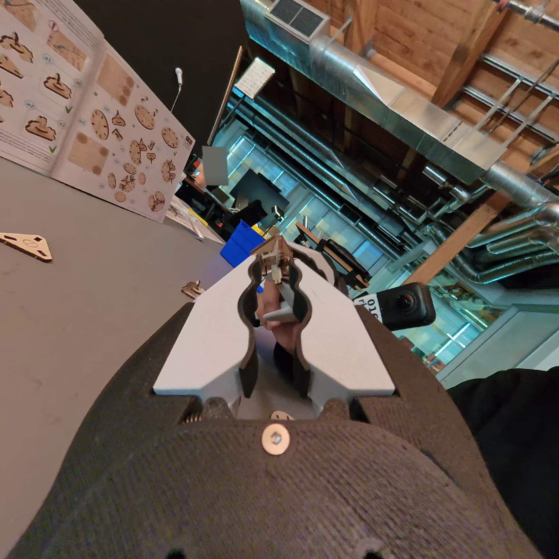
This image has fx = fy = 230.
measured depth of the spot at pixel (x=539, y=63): 201.8 centimeters
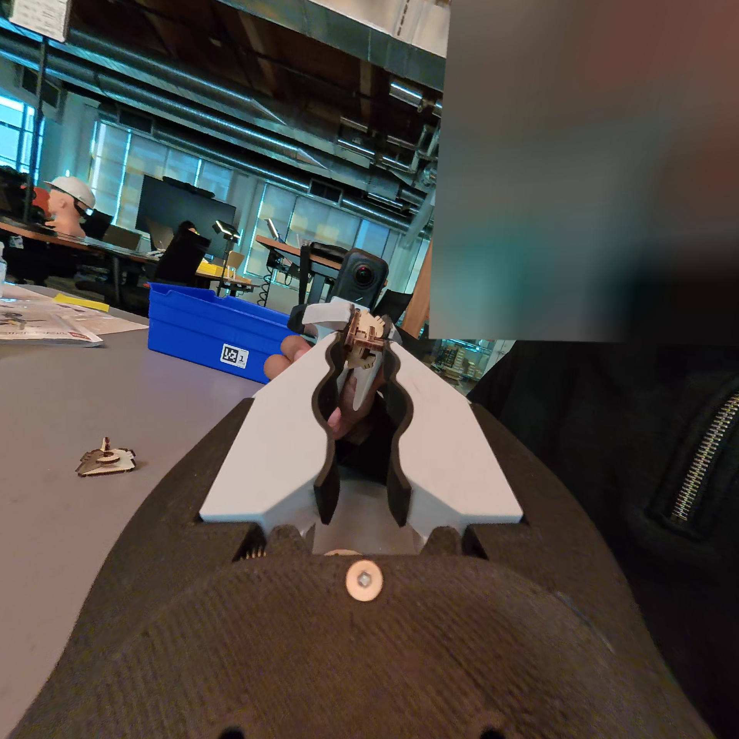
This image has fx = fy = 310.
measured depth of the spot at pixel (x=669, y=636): 15.5 centimeters
